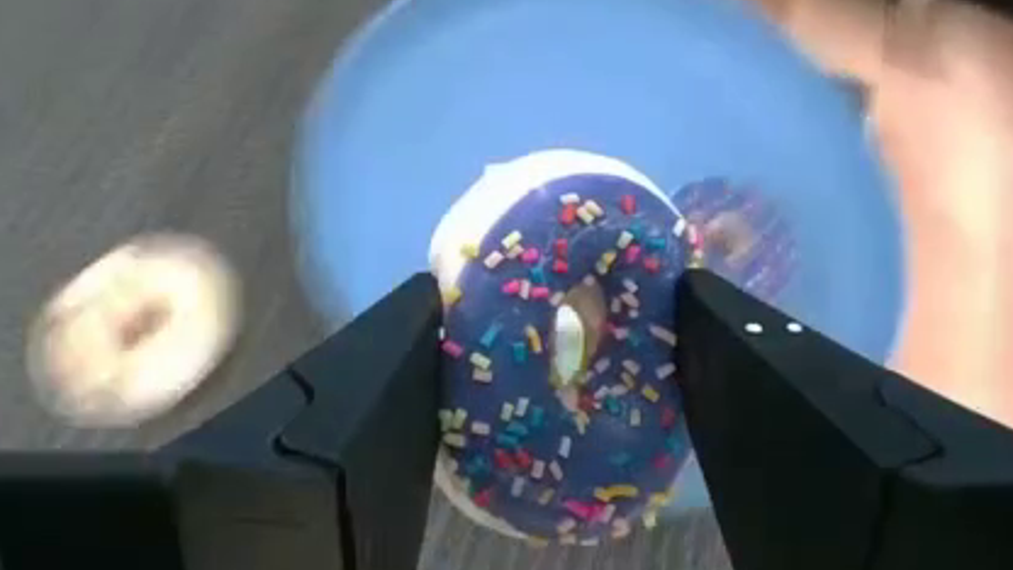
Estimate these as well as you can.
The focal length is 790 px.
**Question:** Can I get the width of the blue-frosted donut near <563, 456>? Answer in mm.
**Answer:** approx. 29 millimetres

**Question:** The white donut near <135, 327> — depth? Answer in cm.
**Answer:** approx. 21.8 centimetres

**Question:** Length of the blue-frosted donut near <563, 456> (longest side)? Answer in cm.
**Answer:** approx. 4.7 centimetres

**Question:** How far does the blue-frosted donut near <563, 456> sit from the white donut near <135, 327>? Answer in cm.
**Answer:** approx. 16.2 centimetres

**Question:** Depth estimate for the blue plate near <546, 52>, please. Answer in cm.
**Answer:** approx. 30.3 centimetres

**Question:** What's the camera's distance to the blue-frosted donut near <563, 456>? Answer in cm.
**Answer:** approx. 9.8 centimetres

